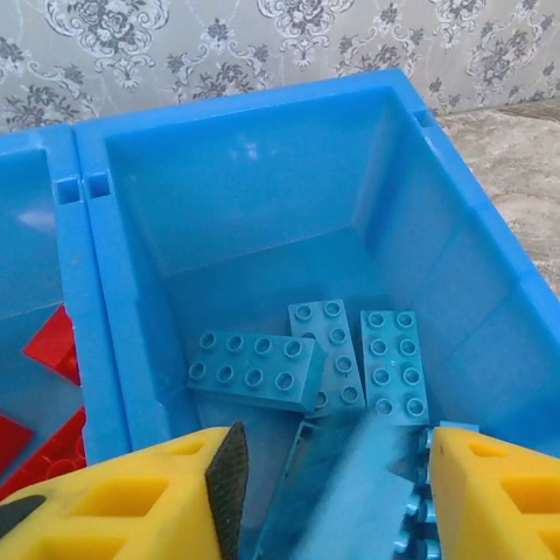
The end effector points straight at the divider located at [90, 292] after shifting 8.1 centimetres left and 0.3 centimetres up.
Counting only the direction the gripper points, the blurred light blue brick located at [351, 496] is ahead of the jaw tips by 7.2 centimetres.
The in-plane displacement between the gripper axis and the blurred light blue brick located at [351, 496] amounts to 0.8 centimetres right and 10.1 centimetres down.
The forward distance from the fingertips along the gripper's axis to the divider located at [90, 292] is 6.4 centimetres.
